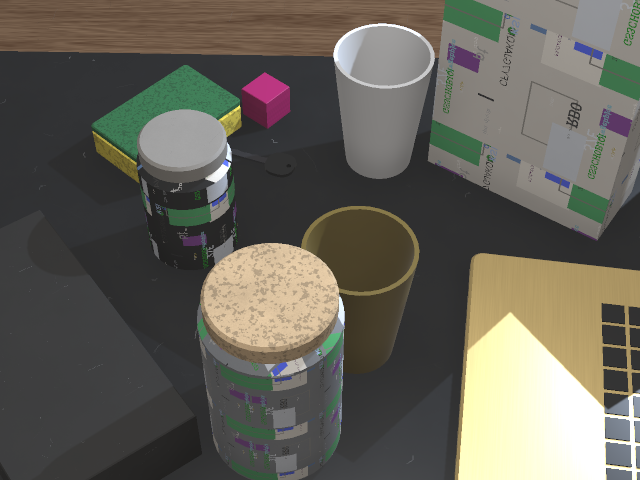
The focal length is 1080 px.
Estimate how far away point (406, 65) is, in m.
0.848
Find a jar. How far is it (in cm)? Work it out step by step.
Position in the image: (187, 189)
Opposite edges: (179, 110), (195, 269)
Apparent span = √((195 - 179)² + (269 - 110)²) = 160 px
True span ≈ 11.8 cm
Depth = focal length · true span / apparent span = 1080 · 11.8 / 160 = 79.7 cm
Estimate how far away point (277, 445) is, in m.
0.650
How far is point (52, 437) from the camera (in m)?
0.659
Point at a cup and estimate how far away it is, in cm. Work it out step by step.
Position in the image: (377, 108)
Opposite edges: (384, 24), (384, 178)
Apparent span = 178 - 24 = 154 px
True span ≈ 12.1 cm
Depth = focal length · true span / apparent span = 1080 · 12.1 / 154 = 84.9 cm
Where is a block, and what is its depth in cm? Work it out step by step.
Position in the image: (266, 100)
Opposite edges: (245, 87), (287, 113)
Apparent span = √((287 - 245)² + (113 - 87)²) = 49 px
True span ≈ 4.3 cm
Depth = focal length · true span / apparent span = 1080 · 4.3 / 49 = 94.8 cm
